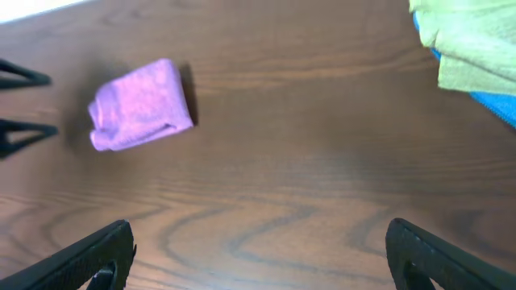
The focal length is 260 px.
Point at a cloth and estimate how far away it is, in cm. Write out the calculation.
Location: (141, 105)
Edge pixels: (125, 75), (146, 142)
Size in the image = √((146 − 125)² + (142 − 75)²) = 70 px
Actual size ≈ 11.5 cm
Depth = focal length × actual size ÷ size in the image = 260 × 11.5 ÷ 70 = 42.7 cm
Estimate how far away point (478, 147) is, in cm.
27.5
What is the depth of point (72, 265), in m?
0.067
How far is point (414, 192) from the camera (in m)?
0.275
